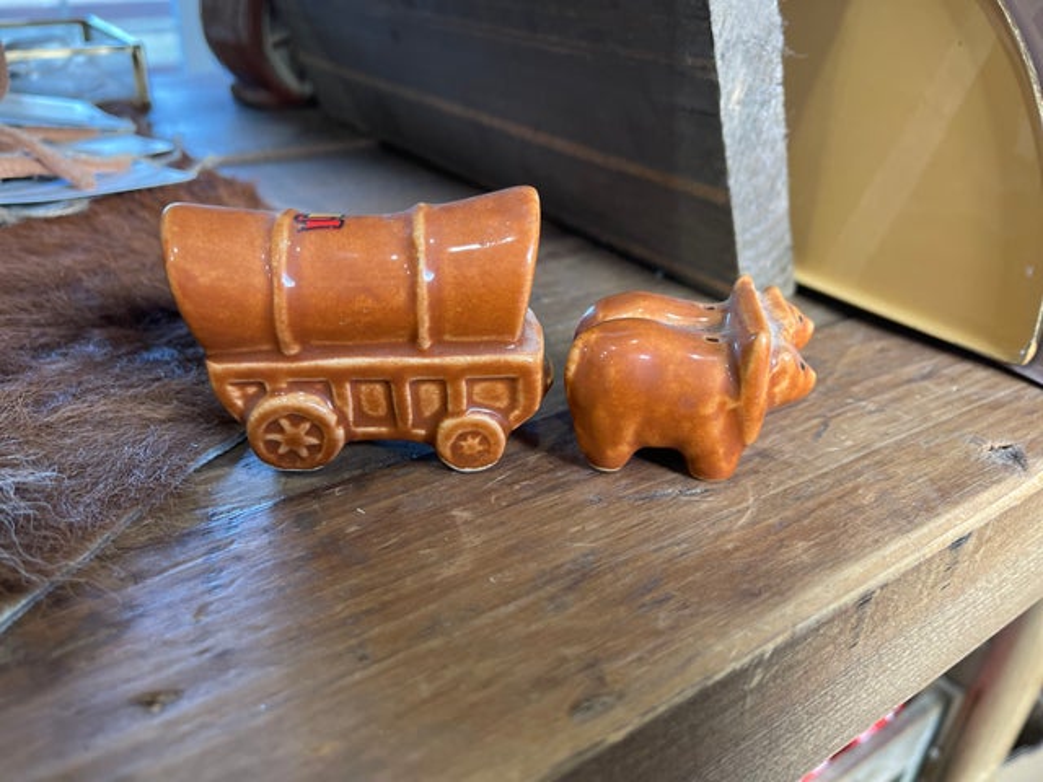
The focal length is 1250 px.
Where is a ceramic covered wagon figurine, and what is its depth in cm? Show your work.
Location: (365, 325)
Endpoints: (180, 305), (541, 341)
Apparent size = √((541 − 180)² + (341 − 305)²) = 363 px
True size ≈ 7.5 cm
Distance from the camera = focal length × true size ÷ apparent size = 1250 × 7.5 ÷ 363 = 25.8 cm
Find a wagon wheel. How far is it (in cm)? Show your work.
Location: (295, 430)
Endpoints: (246, 426), (343, 437)
Apparent size = √((343 − 246)² + (437 − 426)²) = 98 px
True size ≈ 2.1 cm
Distance from the camera = focal length × true size ÷ apparent size = 1250 × 2.1 ÷ 98 = 26.8 cm
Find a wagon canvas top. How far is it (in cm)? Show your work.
Location: (356, 276)
Endpoints: (170, 279), (532, 269)
Apparent size = √((532 − 170)² + (279 − 269)²) = 362 px
True size ≈ 7.4 cm
Distance from the camera = focal length × true size ÷ apparent size = 1250 × 7.4 ÷ 362 = 25.6 cm
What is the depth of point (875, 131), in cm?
33.8
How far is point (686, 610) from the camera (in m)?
0.244
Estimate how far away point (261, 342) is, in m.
0.259
